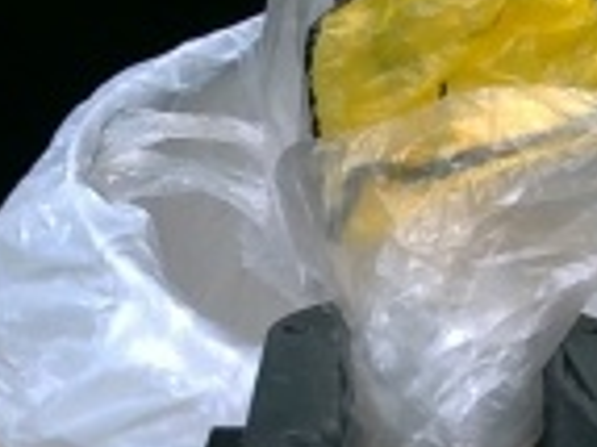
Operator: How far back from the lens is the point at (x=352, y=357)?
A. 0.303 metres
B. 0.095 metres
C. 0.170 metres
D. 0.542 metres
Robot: B.
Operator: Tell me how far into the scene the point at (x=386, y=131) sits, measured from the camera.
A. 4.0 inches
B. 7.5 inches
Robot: A.
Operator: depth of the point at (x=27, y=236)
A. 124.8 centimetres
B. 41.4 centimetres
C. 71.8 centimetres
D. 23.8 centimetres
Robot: D.
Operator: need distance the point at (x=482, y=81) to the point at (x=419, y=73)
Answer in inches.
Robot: 0.3 inches
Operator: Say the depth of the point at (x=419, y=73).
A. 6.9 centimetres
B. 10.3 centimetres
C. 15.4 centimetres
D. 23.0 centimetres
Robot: B.
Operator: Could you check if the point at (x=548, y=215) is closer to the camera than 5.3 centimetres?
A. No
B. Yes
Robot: A.
